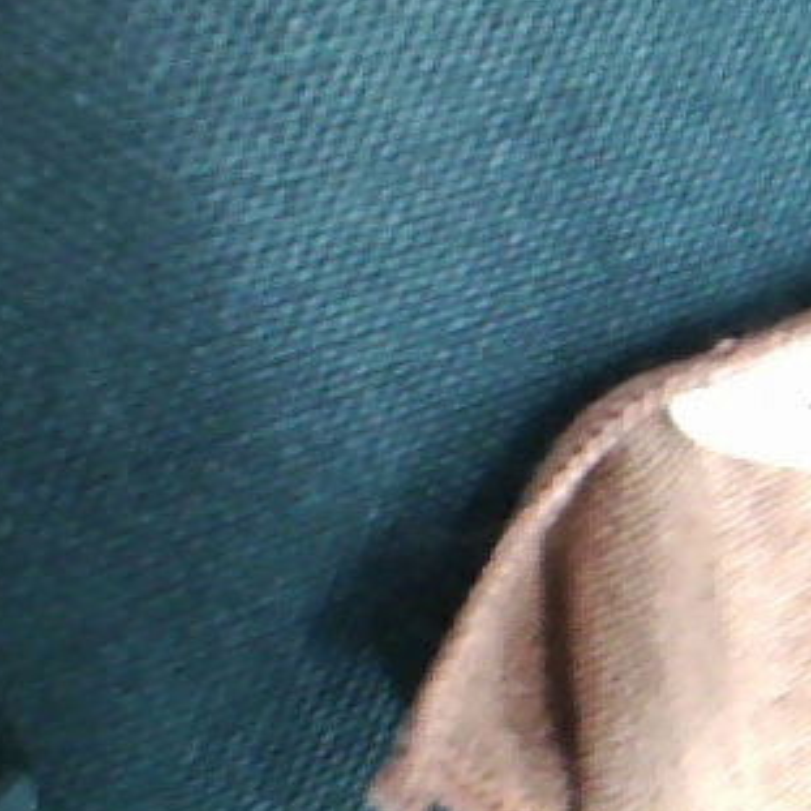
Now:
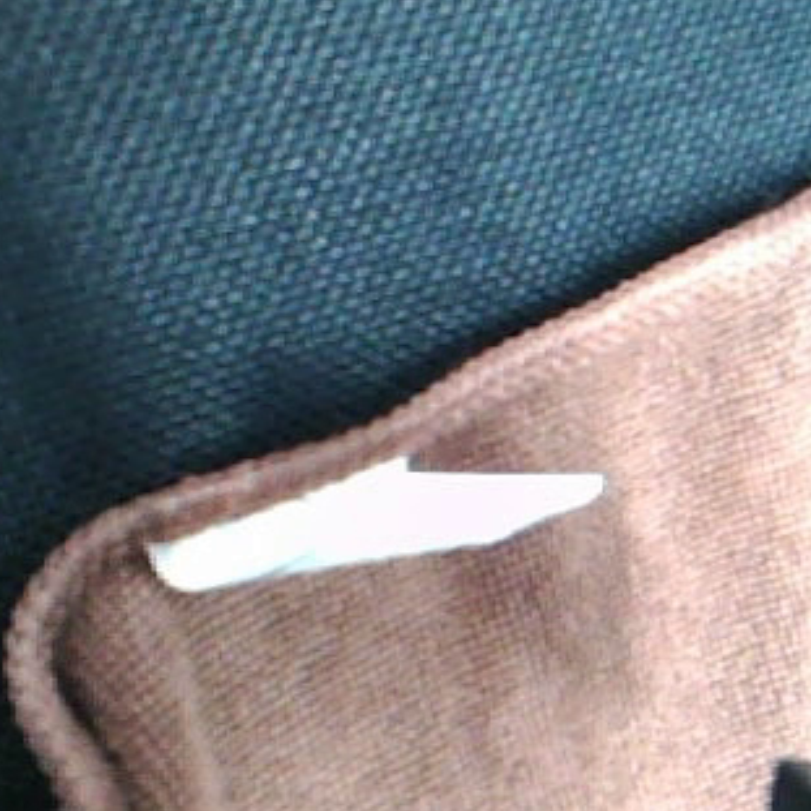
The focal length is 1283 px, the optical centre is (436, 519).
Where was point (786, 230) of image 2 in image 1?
out of view
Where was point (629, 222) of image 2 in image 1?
out of view
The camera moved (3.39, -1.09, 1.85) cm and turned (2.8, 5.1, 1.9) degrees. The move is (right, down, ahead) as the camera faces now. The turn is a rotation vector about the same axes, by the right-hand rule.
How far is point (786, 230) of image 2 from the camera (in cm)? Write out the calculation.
In image 1: out of view, so can't triangulate
Depth ≈ 13.8 cm
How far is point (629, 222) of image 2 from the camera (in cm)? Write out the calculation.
In image 1: out of view, so can't triangulate
Depth ≈ 13.0 cm
